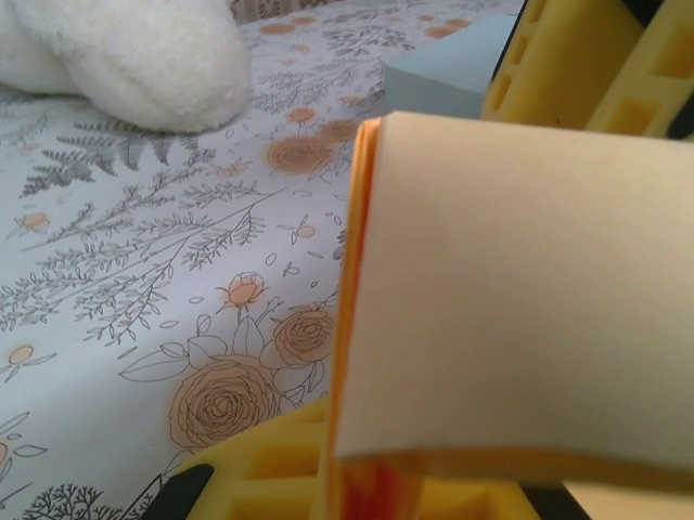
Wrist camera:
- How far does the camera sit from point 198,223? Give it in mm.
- Estimated at 226 mm.
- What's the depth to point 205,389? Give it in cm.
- About 15.8 cm.
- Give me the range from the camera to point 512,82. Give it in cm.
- 11.3 cm or so.
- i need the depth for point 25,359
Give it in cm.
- Around 16.7 cm.
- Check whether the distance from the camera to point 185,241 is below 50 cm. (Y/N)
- Y
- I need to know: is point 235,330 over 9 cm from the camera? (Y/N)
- Y
